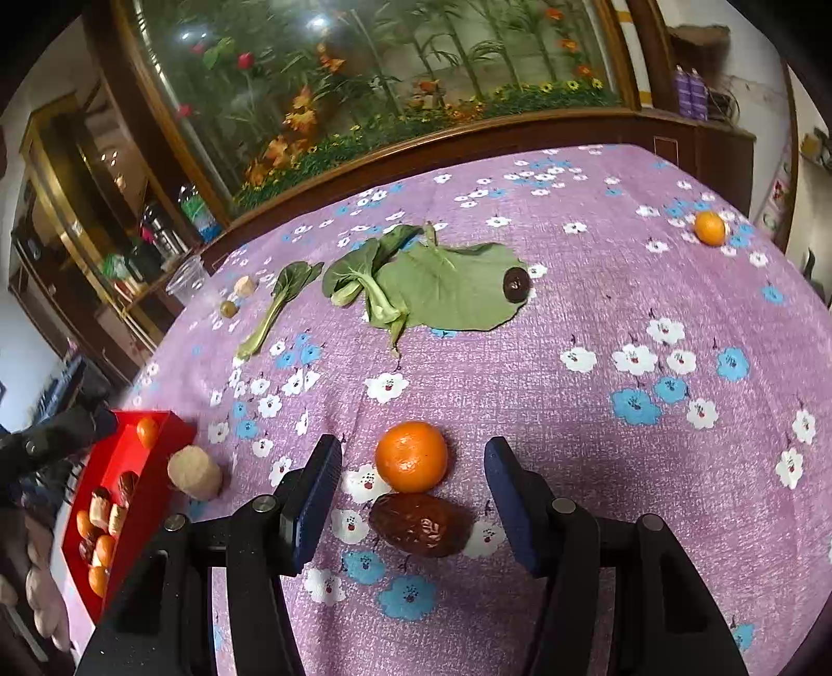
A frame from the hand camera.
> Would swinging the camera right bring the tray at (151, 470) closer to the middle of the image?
No
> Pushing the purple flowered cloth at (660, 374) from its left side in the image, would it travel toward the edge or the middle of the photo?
The edge
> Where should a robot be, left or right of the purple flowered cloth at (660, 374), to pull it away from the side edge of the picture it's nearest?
Left
